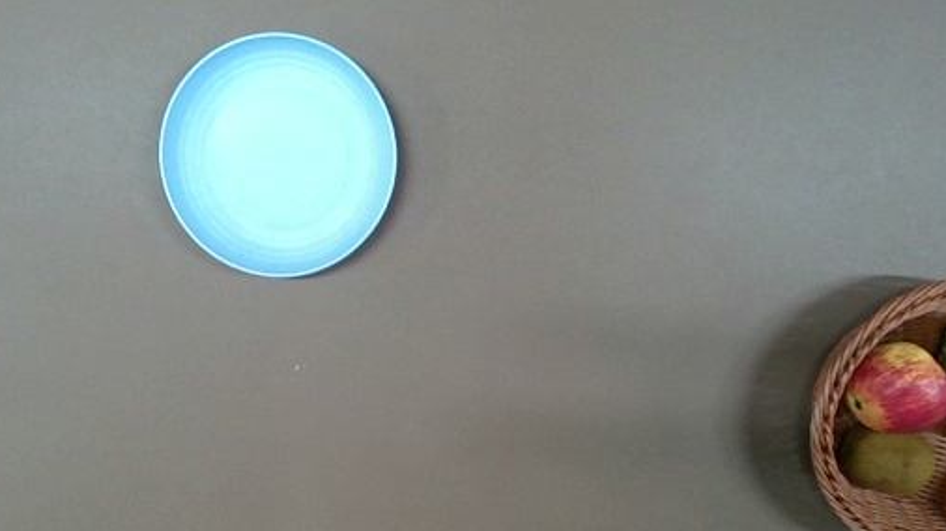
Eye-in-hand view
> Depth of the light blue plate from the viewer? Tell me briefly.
Maybe 62.0 cm.
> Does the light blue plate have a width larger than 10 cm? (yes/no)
yes
